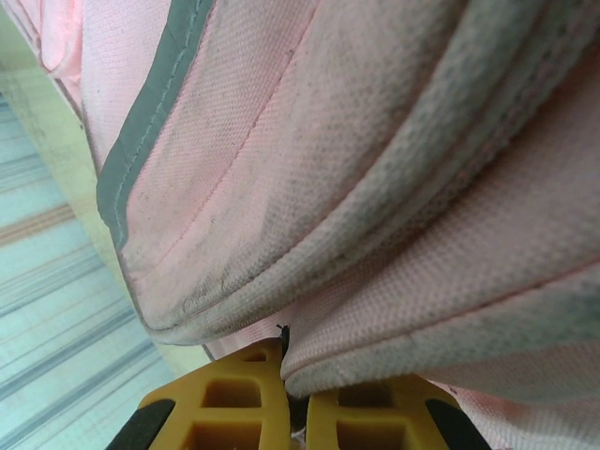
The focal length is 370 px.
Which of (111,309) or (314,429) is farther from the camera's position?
(111,309)

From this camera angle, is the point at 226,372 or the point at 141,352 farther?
the point at 141,352

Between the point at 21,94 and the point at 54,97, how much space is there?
0.480ft

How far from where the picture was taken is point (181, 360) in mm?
594

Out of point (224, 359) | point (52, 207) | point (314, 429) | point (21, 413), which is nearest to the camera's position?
point (314, 429)

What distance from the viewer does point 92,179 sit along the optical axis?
49.8cm

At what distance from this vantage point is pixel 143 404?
0.061 metres

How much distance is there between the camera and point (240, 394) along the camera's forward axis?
0.071m

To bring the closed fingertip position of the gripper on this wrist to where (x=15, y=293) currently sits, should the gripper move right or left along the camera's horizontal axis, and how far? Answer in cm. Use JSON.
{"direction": "left", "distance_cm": 46.6}

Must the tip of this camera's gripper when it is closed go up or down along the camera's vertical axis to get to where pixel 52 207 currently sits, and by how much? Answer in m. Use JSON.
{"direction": "up", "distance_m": 0.061}

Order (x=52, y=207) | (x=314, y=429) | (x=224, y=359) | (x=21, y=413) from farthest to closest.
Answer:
(x=52, y=207) → (x=21, y=413) → (x=224, y=359) → (x=314, y=429)

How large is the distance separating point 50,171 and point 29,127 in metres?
0.076

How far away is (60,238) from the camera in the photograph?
65.9 centimetres

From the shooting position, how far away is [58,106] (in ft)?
1.528

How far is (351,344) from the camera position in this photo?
64 mm

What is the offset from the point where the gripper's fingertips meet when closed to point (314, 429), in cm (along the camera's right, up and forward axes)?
(0.2, 0.3, -3.9)

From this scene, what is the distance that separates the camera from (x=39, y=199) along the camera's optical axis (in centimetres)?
65.3

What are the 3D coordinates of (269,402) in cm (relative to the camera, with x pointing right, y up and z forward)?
(-0.5, -3.0, 6.1)

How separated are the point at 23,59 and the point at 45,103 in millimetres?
56

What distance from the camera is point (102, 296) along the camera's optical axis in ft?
2.225

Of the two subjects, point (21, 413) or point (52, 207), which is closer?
point (21, 413)

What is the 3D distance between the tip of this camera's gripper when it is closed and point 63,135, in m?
0.542

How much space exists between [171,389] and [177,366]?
63.1 centimetres

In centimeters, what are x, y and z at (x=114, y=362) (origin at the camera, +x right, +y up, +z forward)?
(-33.2, -25.3, 66.6)

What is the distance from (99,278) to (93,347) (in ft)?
0.397

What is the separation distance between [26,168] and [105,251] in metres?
0.220

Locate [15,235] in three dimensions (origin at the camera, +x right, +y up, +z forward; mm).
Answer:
(-479, -22, 620)
